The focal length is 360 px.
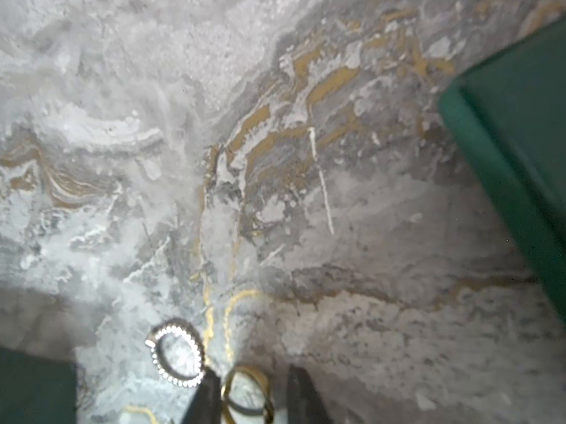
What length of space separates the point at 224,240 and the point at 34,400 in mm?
77

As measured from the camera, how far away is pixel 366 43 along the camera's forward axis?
92 mm

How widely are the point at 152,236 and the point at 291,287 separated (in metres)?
0.048

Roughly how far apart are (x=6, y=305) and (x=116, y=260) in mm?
56

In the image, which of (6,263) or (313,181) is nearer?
(313,181)

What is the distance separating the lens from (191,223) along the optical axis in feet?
0.359

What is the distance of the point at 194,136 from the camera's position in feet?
0.348

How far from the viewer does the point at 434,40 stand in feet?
0.287

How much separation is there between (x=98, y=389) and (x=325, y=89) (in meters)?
0.121

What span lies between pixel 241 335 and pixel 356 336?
34 mm

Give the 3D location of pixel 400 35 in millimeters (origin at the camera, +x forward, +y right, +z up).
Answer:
(89, 29, 42)

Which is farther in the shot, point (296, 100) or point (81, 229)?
point (81, 229)

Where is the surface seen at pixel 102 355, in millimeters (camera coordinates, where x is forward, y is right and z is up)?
(123, -64, -46)

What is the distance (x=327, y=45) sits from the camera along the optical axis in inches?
3.70

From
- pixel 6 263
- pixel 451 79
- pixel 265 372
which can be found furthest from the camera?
pixel 6 263

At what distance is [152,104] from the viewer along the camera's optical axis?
0.357ft

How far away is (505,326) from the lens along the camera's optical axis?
9.1 centimetres

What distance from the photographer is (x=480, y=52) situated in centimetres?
8.6

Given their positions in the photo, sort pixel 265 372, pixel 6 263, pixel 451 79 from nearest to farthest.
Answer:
pixel 451 79 → pixel 265 372 → pixel 6 263

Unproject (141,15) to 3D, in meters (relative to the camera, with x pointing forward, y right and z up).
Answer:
(0.106, -0.045, 0.059)

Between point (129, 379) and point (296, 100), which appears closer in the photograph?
point (296, 100)

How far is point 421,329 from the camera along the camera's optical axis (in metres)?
0.096

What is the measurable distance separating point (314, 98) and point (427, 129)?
0.097 ft
